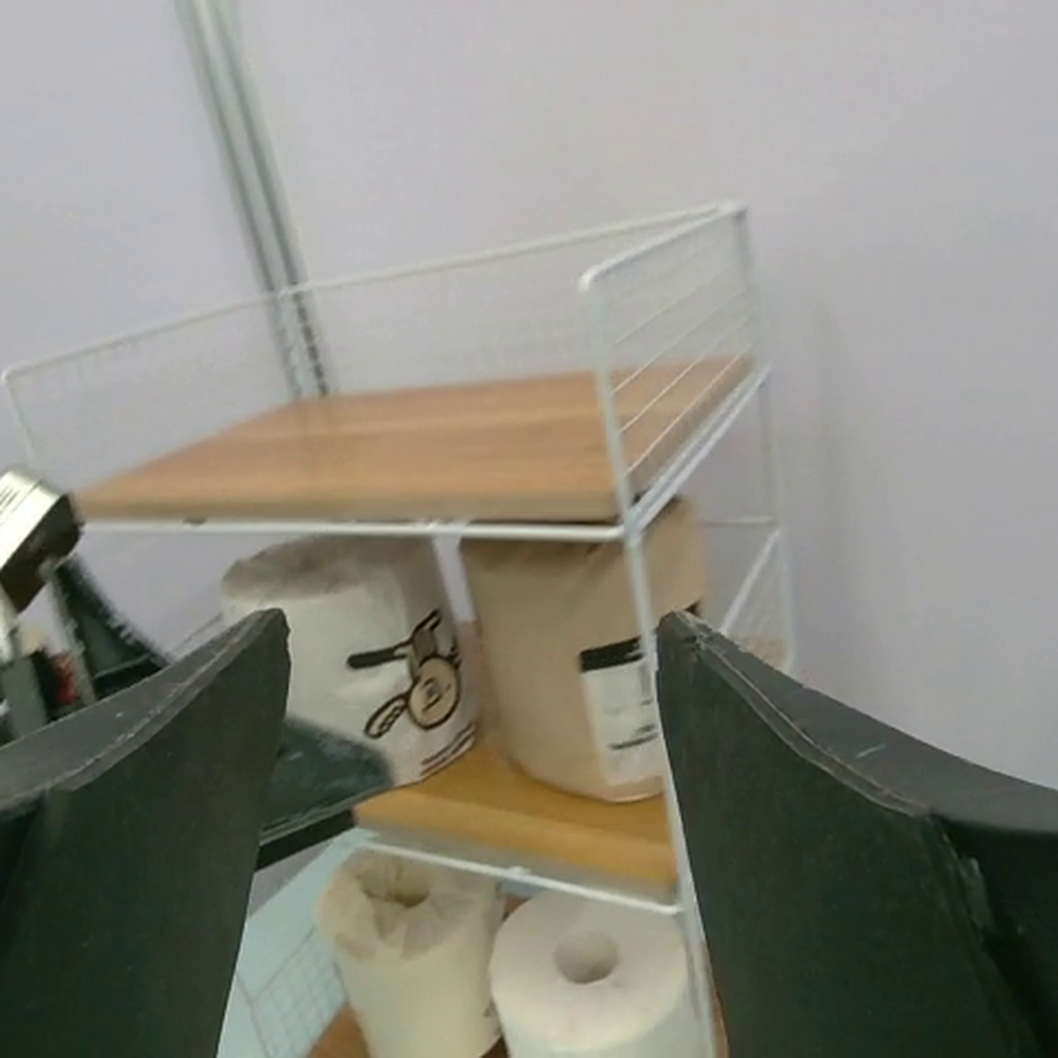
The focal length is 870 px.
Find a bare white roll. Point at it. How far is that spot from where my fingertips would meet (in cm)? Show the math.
Where the fingertips would meet: at (468, 632), depth: about 14.9 cm
Bare white roll: at (408, 926), depth: about 49.9 cm
Ahead = object depth - fingertip depth = 49.9 - 14.9 = 35.0 cm
Right of the fingertips: about -3.7 cm
Down from the fingertips: about 21.1 cm
Straight-line distance = sqrt(ahead^2 + right^2 + down^2) = sqrt(35.0^2 + (-3.7)^2 + 21.1^2) = 41.0 cm
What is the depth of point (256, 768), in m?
0.13
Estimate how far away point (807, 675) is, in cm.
58.4
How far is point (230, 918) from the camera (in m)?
0.12
